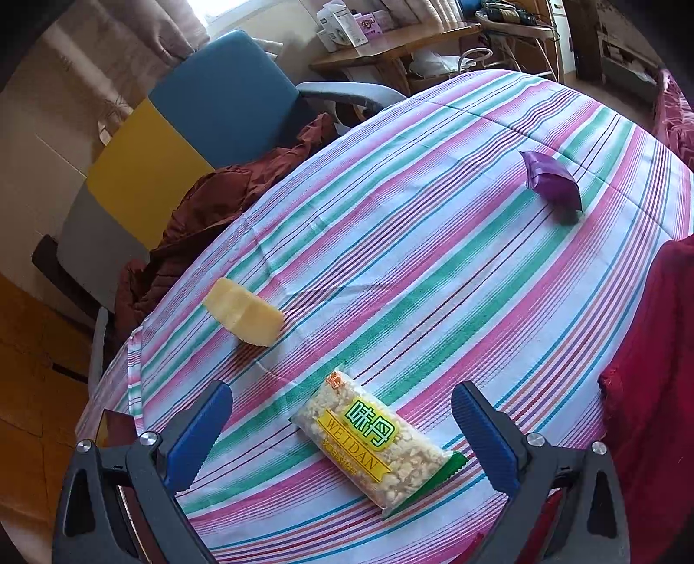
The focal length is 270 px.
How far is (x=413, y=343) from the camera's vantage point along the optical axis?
18.3cm

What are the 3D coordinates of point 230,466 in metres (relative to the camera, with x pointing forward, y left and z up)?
(0.202, 0.104, -0.154)

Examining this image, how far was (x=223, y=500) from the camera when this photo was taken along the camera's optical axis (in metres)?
0.186

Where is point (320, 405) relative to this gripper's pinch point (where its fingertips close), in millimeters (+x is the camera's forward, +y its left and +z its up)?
(43, 15, -33)

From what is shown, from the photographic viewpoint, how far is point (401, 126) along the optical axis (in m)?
0.305

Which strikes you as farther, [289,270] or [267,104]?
[267,104]

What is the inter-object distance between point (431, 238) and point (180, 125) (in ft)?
2.830

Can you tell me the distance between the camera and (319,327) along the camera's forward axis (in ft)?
0.743

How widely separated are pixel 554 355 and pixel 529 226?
0.354ft

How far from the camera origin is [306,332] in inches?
9.05

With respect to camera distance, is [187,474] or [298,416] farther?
[298,416]

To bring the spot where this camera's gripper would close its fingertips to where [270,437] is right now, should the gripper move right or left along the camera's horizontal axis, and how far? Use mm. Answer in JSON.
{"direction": "left", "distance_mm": 60}

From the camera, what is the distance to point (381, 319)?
0.203 meters

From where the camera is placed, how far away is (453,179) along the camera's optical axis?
229mm

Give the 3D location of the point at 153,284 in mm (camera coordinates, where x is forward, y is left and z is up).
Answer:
(463, 397, 40)

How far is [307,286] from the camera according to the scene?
0.254m

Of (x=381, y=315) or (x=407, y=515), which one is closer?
(x=407, y=515)

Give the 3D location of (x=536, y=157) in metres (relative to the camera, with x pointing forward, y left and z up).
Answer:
(0.160, -0.172, 0.128)

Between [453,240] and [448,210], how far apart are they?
0.035 m

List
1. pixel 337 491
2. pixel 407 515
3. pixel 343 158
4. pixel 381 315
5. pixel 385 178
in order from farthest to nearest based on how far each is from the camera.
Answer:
pixel 343 158
pixel 385 178
pixel 381 315
pixel 337 491
pixel 407 515

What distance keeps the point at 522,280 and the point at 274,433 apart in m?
0.228

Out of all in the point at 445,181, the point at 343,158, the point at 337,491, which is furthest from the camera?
the point at 343,158

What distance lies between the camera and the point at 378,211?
25.1cm

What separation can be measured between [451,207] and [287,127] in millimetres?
755

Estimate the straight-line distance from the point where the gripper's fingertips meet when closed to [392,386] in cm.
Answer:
6.2

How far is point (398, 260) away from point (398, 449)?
14.7 centimetres

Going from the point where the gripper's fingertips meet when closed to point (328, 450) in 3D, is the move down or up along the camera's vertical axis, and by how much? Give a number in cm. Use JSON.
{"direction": "down", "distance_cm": 5.9}
